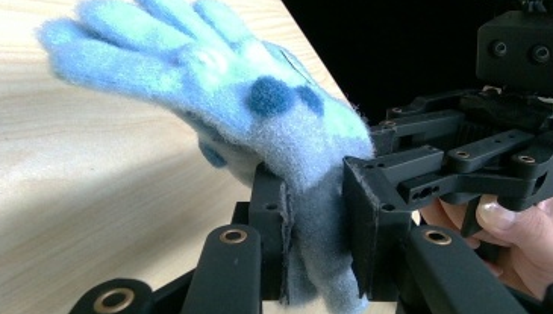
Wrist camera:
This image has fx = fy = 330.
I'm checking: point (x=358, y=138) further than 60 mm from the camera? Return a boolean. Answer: True
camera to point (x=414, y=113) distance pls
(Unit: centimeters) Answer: ~17.3 cm
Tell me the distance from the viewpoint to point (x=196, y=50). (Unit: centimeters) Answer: ~8.3 cm
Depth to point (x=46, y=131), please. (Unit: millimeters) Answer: ~173 mm
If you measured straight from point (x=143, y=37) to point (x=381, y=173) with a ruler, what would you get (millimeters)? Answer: ~71 mm
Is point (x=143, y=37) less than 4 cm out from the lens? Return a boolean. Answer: False
